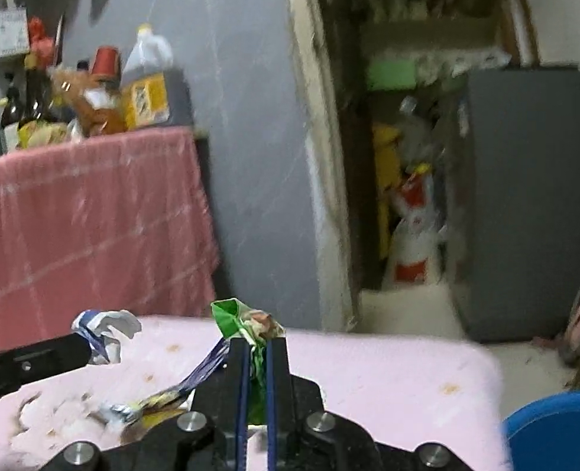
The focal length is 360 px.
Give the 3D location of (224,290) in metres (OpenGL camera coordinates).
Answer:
(-0.151, -0.126, -0.822)

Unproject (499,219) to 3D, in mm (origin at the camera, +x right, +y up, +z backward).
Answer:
(603, 54, -915)

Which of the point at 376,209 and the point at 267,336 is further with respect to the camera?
the point at 376,209

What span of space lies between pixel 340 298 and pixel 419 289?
0.887 meters

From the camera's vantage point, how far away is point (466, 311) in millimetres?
1067

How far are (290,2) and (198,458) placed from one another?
733 mm

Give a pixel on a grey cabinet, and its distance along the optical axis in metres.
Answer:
(528, 203), 0.873 metres

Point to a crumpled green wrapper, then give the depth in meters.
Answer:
[245,321], 0.125 meters

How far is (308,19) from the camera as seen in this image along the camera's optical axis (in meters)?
0.606

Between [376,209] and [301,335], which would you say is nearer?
[301,335]

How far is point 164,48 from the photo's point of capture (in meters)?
0.643

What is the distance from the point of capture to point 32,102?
2.014 ft

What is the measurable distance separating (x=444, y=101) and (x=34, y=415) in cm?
140.5

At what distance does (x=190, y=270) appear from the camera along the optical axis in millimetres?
639

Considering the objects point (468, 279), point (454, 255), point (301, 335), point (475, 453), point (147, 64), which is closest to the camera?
point (475, 453)

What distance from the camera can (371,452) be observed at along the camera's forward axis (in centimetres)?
6.6

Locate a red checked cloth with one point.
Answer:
(44, 239)

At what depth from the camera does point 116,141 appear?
1.548 ft

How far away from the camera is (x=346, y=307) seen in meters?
0.771

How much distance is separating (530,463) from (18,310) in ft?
2.082
